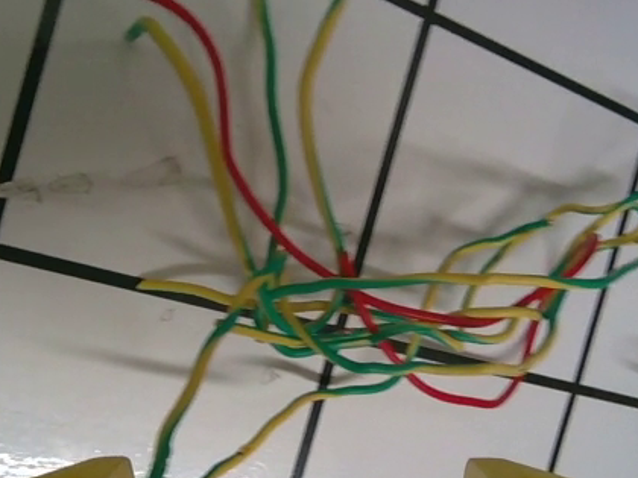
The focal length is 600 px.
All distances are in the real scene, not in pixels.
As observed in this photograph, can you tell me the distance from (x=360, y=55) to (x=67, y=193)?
0.091 metres

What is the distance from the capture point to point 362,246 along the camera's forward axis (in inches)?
7.22

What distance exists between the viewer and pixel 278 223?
171 millimetres

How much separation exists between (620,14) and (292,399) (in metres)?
0.172

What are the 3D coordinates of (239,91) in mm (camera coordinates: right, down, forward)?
(-22, -40, 165)

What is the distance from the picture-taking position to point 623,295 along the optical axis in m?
0.227

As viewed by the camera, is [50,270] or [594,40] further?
[594,40]

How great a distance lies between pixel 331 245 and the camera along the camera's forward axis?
0.179 metres

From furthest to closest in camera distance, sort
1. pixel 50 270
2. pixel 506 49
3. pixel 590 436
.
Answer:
1. pixel 590 436
2. pixel 506 49
3. pixel 50 270

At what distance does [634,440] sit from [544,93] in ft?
0.458

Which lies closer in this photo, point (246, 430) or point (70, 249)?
point (70, 249)

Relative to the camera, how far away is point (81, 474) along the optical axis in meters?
0.081

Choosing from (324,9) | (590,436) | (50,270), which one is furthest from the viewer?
(590,436)

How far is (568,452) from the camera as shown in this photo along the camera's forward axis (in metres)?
0.223

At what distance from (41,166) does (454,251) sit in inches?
4.91

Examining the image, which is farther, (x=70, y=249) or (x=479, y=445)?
(x=479, y=445)

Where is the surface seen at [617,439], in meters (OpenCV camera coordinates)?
(0.115, 0.077, 0.232)

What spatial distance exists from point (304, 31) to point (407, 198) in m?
0.058

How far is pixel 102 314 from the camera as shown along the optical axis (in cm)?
15.5

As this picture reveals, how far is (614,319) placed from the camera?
0.742 feet

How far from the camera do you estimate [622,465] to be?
0.234 meters

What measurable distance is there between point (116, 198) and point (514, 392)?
14.8 centimetres

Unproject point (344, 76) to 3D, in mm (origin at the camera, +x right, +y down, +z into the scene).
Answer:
(7, -47, 177)
